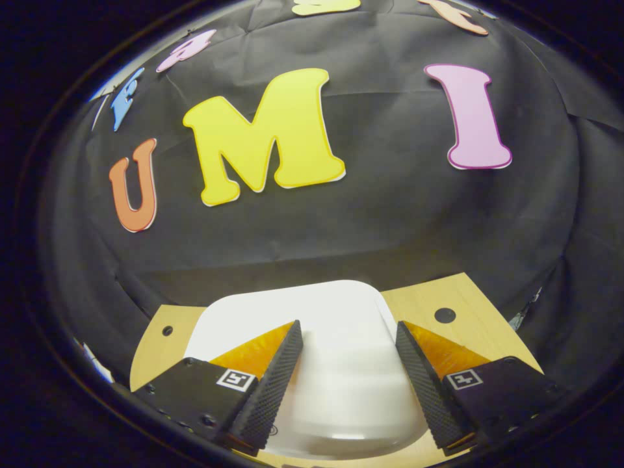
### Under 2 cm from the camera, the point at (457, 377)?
no

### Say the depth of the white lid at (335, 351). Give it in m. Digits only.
0.146

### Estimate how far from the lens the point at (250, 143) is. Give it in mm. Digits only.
388

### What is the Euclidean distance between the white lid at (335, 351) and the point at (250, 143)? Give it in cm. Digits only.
42.9

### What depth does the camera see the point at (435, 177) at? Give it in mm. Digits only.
346

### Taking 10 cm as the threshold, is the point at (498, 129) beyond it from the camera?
yes

